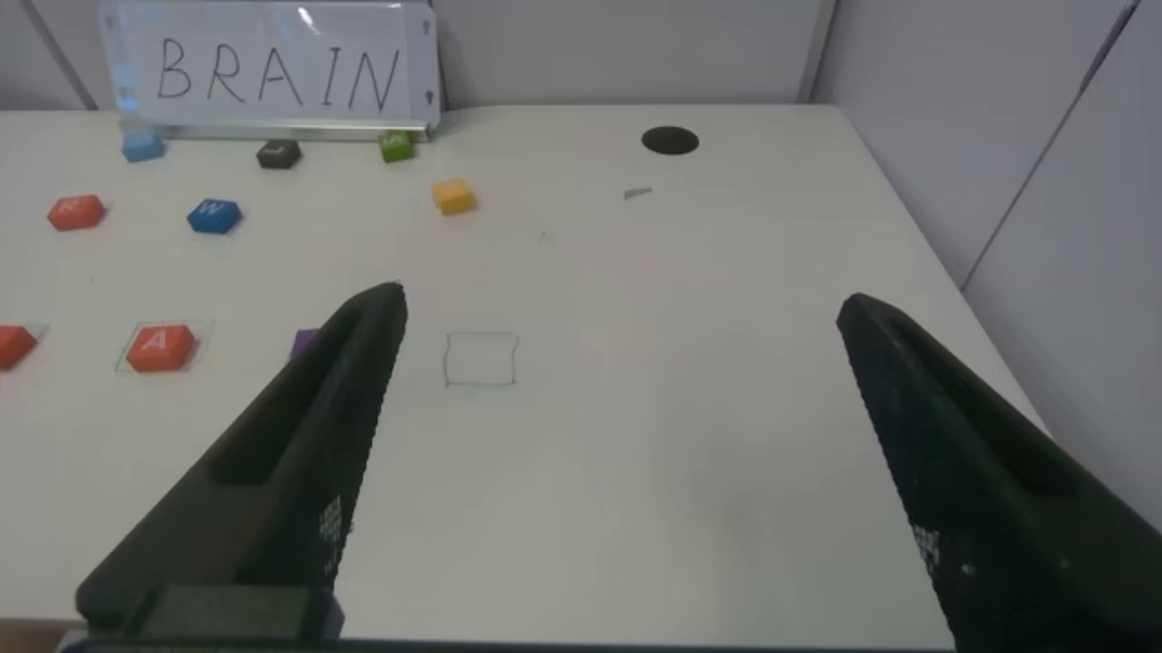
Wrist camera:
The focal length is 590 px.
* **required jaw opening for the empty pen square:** 4.8 centimeters
